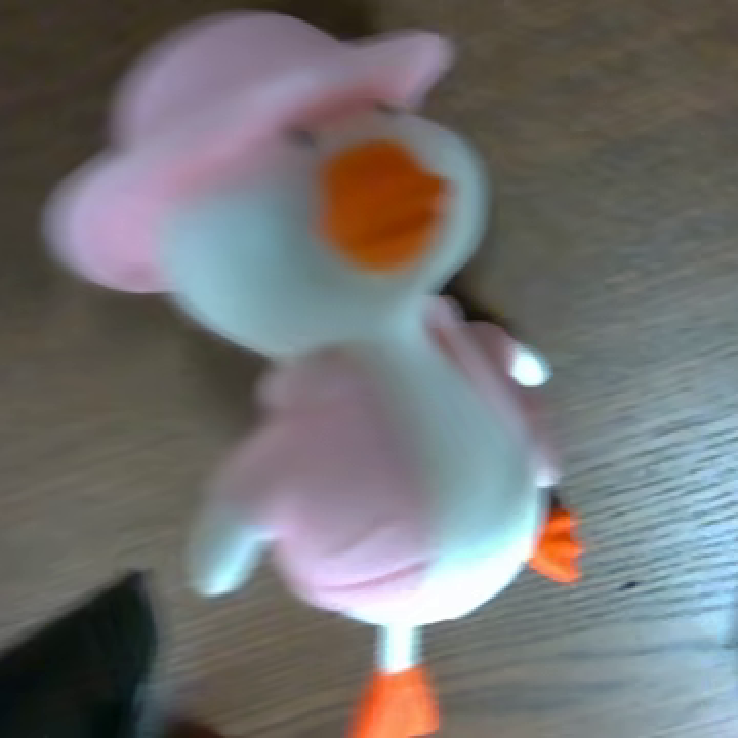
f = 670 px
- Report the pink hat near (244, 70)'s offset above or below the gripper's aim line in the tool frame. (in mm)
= up: 70
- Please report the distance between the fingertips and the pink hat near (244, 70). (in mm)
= 79
